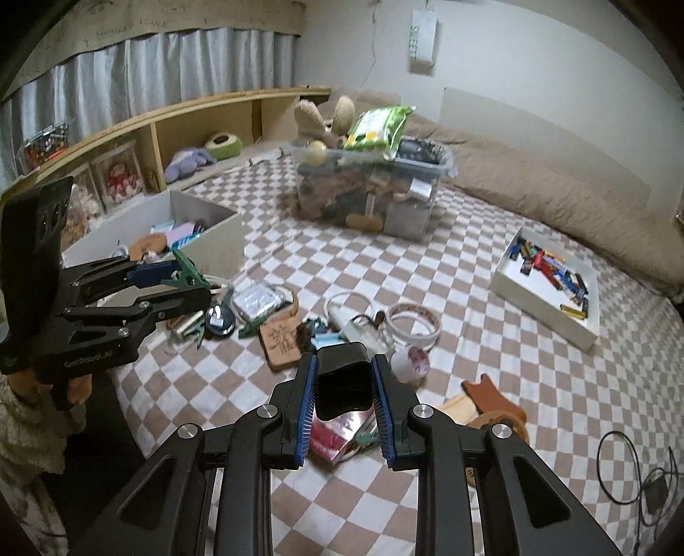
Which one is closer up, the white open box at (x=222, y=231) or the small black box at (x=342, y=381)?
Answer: The small black box.
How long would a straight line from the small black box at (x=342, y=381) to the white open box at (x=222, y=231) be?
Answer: Approximately 379 mm.
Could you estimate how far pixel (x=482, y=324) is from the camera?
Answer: Approximately 409 mm.
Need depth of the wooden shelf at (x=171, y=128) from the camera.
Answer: Approximately 731 mm.
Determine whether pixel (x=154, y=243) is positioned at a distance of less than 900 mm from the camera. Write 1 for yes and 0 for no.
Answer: 1
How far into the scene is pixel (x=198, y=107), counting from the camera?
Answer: Approximately 598 mm.
